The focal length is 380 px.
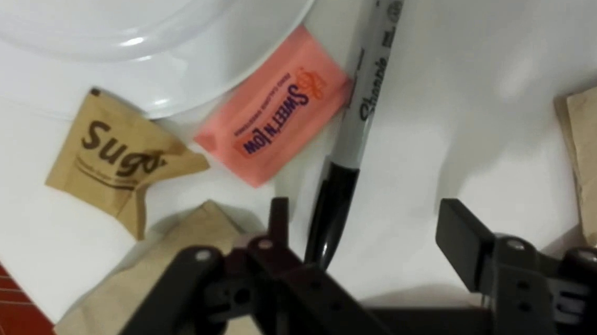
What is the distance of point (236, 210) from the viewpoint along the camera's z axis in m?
0.166

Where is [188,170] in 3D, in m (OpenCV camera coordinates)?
(-0.043, 0.001, 0.149)

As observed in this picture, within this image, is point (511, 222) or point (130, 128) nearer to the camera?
point (130, 128)

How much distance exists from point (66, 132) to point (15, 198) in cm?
3.6

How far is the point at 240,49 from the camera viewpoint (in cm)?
14.5

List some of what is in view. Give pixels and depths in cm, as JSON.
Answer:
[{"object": "marker", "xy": [357, 125], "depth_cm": 15.0}]

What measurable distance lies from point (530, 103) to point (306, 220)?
107 millimetres

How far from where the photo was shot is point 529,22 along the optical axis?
153 millimetres

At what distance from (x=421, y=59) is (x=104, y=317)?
172 millimetres

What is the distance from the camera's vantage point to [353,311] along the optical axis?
3.31 inches

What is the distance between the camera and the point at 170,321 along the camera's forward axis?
8.7 centimetres

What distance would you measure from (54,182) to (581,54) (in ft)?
0.711

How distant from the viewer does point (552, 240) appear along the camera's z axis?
18.5 cm

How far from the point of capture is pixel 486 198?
6.92 inches

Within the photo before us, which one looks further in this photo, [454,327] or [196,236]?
[196,236]

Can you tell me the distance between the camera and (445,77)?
6.20 inches

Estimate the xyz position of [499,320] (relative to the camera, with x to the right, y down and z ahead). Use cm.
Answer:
(4.2, 3.2, 8.0)

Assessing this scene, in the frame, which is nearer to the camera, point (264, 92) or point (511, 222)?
point (264, 92)
